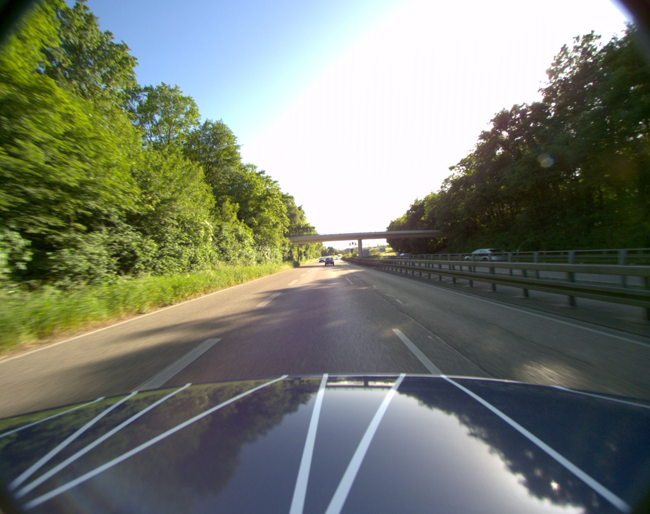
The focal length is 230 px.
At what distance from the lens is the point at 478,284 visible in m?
8.56

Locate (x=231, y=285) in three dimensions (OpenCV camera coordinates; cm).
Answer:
(-555, 151, 1334)

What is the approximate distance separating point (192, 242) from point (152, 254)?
11.4 ft

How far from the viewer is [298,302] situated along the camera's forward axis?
869cm

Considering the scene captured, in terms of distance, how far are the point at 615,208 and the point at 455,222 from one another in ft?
66.1

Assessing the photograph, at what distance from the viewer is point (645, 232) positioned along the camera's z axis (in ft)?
56.2

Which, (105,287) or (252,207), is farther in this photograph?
(252,207)

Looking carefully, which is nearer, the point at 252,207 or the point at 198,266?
the point at 198,266

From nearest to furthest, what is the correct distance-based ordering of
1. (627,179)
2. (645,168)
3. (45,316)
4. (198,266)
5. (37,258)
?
1. (45,316)
2. (37,258)
3. (198,266)
4. (645,168)
5. (627,179)

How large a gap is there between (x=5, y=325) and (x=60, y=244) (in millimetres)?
5397

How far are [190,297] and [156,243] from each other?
503 cm

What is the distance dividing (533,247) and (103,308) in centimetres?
3535

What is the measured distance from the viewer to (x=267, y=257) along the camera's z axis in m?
28.8

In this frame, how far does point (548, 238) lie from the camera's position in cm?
2375

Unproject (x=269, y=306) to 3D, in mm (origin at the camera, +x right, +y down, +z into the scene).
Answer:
(-1995, 1649, 7986)

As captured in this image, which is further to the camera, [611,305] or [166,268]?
[166,268]

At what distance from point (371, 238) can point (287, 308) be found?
44.6 m

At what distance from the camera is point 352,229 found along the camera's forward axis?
158 feet

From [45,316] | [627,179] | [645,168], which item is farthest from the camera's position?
[627,179]

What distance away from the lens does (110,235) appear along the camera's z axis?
9755 mm

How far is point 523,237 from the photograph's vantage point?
1082 inches

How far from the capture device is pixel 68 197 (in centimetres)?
731

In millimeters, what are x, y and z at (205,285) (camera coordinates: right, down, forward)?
(-5683, 1226, 10764)
